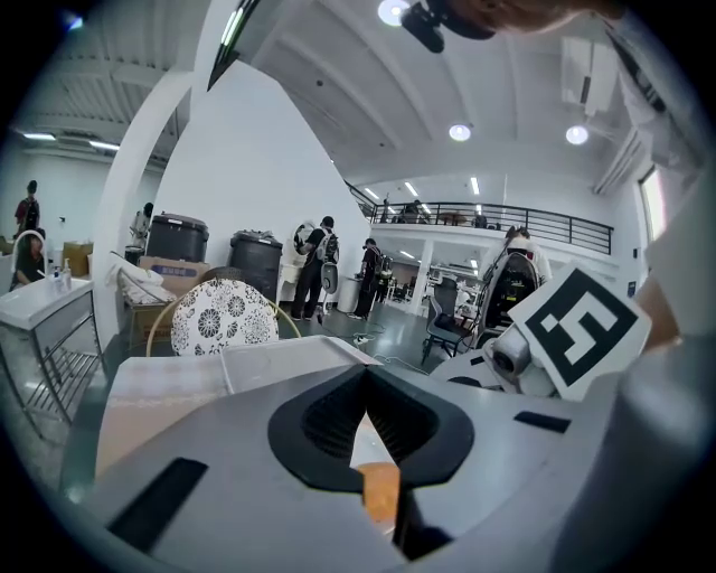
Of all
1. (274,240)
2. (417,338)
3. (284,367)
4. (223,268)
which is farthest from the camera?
(417,338)

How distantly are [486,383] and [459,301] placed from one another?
16.609 ft

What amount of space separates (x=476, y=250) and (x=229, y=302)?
5521mm

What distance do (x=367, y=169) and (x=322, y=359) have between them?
734.5 cm

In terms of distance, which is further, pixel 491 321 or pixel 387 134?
pixel 387 134

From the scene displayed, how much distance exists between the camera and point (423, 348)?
244.2 cm

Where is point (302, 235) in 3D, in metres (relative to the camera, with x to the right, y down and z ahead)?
(-0.918, -0.782, 2.554)

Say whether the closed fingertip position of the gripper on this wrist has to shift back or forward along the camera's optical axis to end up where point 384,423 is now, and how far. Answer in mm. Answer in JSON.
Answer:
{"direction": "back", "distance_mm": 33}

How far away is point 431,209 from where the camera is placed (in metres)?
4.837

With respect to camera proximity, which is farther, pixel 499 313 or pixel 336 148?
pixel 336 148

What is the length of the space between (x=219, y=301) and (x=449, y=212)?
582.9 centimetres

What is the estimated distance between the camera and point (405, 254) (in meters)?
6.279

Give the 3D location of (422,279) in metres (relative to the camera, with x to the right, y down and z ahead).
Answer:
(1.824, -0.159, 4.806)

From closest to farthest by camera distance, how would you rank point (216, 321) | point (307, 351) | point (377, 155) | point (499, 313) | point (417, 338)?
point (307, 351), point (216, 321), point (499, 313), point (417, 338), point (377, 155)

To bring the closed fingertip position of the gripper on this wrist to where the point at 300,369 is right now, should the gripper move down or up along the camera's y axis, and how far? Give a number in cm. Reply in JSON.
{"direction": "down", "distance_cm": 13.6}

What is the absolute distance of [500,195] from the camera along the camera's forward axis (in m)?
4.579

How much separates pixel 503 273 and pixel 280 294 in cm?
244.0

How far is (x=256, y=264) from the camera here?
159.1 cm

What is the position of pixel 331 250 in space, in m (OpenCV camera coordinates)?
(-0.385, -0.465, 2.226)

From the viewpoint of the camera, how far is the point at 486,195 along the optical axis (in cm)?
492.8

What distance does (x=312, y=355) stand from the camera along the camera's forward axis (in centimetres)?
41.4

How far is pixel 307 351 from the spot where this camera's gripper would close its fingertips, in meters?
0.366

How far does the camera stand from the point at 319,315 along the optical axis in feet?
8.416

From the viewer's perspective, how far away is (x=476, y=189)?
196.04 inches

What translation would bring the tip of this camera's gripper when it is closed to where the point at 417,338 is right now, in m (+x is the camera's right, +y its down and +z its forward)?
(1.013, 0.908, 2.734)

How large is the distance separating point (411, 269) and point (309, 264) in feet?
15.335
